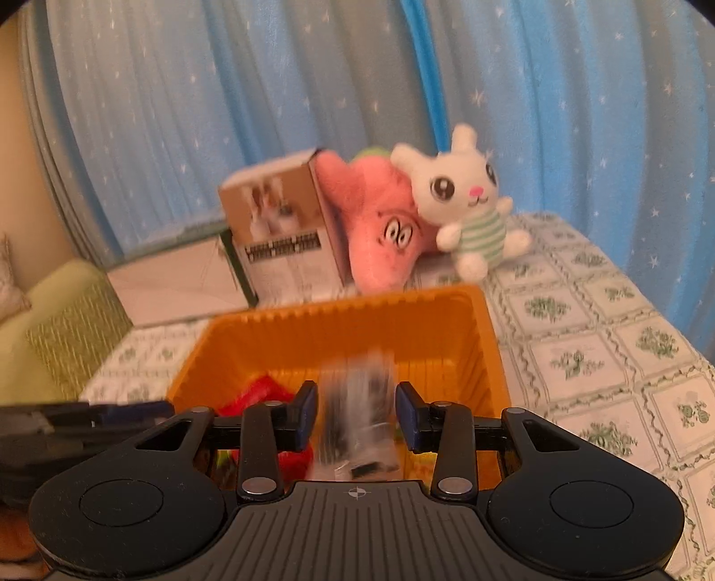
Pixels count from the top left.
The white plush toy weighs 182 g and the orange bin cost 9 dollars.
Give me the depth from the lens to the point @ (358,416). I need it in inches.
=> 5.1 inches
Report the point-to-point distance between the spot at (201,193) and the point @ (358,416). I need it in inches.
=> 33.7 inches
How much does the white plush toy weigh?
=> The white plush toy weighs 182 g.
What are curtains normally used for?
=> Covering windows and blocking light
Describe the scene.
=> A black two-fingered gripper is over an orange bin holding a red item and other objects, with a blurred patch between its fingers. Behind the bin, two plush toys and some boxes sit on a table with a patterned cloth. Blue curtains with small stars hang in the background.
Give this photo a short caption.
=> Gripper reaching into an orange bin
